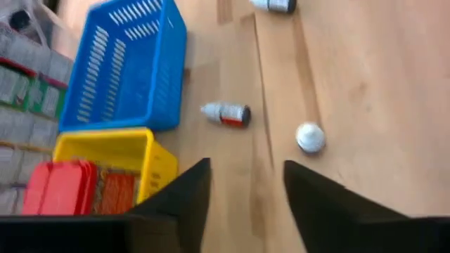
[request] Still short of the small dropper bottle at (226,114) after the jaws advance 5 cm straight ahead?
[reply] yes
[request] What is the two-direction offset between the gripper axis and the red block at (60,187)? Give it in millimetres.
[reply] The gripper should go 124 mm left and 36 mm down.
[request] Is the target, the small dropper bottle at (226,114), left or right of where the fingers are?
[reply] Left, as far as I can tell.
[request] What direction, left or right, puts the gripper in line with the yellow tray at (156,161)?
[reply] Hmm, left.
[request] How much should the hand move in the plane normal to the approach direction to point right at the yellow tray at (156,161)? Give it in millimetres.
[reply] Move 68 mm left and 33 mm down.
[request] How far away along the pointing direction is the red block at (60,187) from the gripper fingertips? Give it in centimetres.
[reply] 3.5 cm or so.
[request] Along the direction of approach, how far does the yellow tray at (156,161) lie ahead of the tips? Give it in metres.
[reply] Still 0.068 m.
